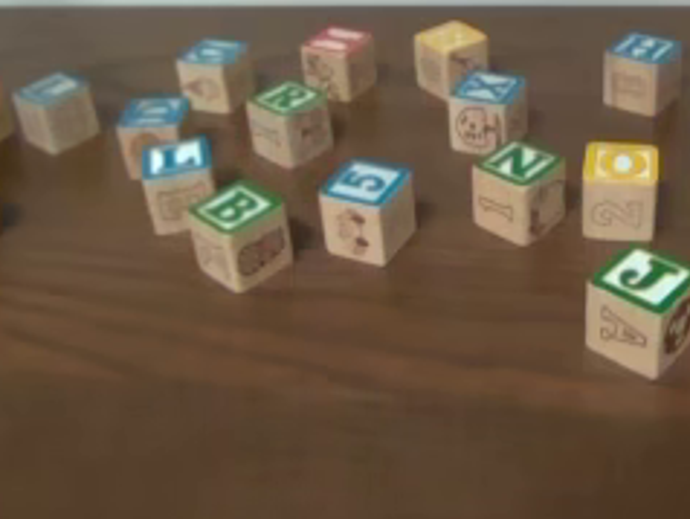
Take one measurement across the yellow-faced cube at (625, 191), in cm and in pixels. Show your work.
True span ≈ 2.9 cm
Edge pixels: (584, 191), (656, 191)
Span in pixels = 656 - 584 = 72 px
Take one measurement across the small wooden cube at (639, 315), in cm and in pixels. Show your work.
True span ≈ 4.0 cm
Edge pixels: (617, 360), (668, 258)
Span in pixels = √((668 - 617)² + (360 - 258)²) = 114 px
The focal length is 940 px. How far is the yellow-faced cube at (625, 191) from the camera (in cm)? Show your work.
Depth = focal length × true span / span in pixels = 940 × 2.9 / 72 = 37.9 cm
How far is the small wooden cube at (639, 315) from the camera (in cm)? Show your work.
Depth = focal length × true span / span in pixels = 940 × 4.0 / 114 = 33.0 cm
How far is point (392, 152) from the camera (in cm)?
47.3
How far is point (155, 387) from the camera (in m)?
0.35
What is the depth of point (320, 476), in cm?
30.5
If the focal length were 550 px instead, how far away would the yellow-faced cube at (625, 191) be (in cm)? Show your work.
Depth = focal length × true span / span in pixels = 550 × 2.9 / 72 = 22.2 cm
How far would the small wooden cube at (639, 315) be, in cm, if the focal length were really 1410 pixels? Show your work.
Depth = focal length × true span / span in pixels = 1410 × 4.0 / 114 = 49.5 cm
